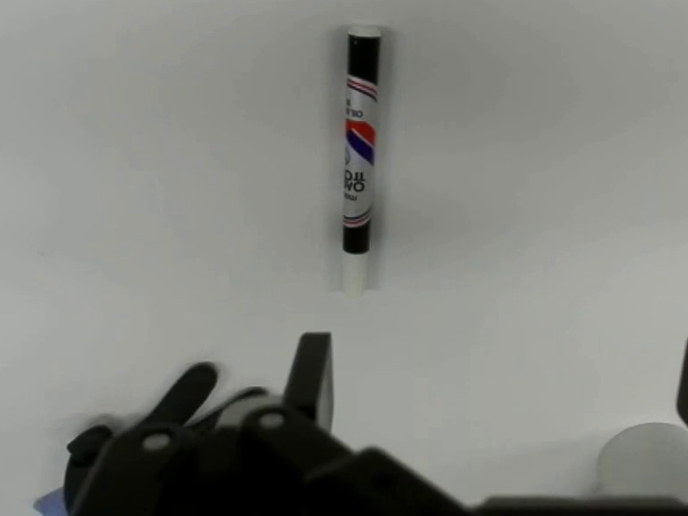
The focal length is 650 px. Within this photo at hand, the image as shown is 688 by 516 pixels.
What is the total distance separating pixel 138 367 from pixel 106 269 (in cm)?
7.1

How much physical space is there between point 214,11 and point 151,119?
66 millimetres

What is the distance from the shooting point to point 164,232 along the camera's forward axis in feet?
1.247

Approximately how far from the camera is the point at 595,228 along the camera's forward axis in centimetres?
36.7

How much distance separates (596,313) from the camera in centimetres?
39.1

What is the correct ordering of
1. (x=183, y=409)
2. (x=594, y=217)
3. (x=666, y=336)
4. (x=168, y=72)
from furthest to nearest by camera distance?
(x=183, y=409) > (x=666, y=336) > (x=594, y=217) > (x=168, y=72)

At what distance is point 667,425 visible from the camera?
16.65 inches

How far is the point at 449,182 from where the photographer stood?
35.9 centimetres

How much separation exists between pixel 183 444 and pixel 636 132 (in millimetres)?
313

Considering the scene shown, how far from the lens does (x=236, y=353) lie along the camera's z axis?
0.416m

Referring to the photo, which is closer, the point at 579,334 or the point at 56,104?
the point at 56,104

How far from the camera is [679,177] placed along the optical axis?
0.351m

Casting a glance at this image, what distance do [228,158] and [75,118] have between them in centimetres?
8.0

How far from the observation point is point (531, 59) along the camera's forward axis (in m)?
0.329

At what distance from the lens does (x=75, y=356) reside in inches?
16.64

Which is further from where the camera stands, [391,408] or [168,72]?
[391,408]

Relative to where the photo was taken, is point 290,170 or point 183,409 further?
point 183,409

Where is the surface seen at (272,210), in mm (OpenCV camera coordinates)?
(-40, -27, 372)

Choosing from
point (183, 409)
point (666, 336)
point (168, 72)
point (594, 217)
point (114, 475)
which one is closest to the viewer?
point (114, 475)

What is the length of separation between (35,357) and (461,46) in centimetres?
31.9

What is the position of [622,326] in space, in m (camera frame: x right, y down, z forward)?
(0.174, 0.043, 0.394)

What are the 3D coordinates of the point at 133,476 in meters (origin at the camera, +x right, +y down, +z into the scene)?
(-0.032, 0.033, 0.101)

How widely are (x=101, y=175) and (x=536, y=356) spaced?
27.9cm
